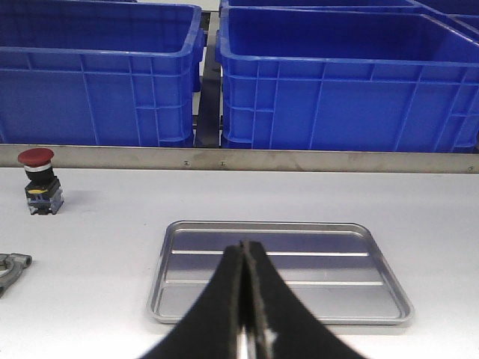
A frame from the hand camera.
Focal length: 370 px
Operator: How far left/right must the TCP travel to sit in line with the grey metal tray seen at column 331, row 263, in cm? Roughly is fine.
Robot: 10 cm to the right.
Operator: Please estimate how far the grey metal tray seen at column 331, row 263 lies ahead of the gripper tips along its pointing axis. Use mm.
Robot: Roughly 240 mm.
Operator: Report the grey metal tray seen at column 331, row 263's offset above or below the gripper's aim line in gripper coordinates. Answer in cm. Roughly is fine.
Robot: 16 cm down.
